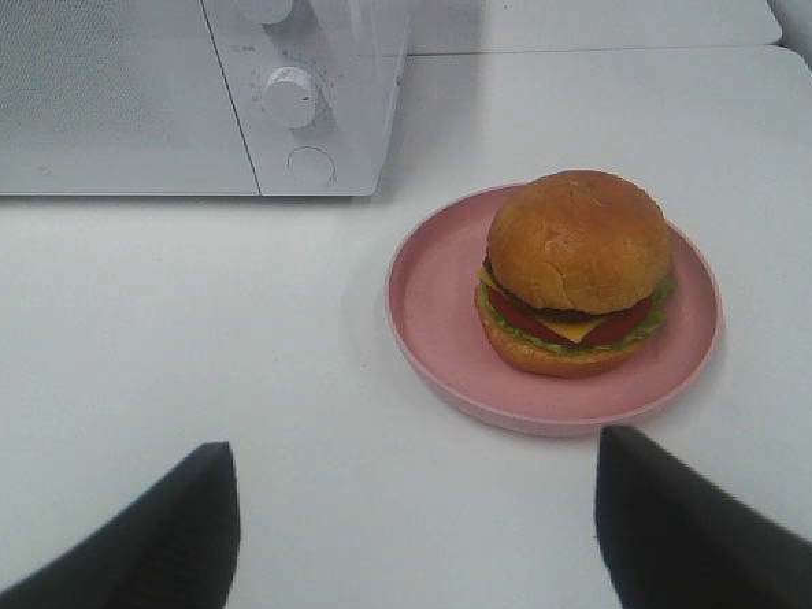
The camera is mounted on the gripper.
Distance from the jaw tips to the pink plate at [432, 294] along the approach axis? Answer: 0.341m
